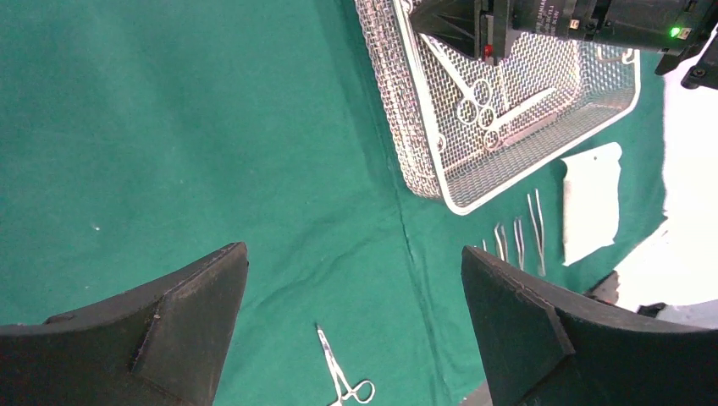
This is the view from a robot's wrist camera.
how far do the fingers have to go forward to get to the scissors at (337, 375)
~2.6 centimetres

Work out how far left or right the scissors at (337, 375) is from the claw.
2.0 centimetres left

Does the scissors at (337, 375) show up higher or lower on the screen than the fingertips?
lower

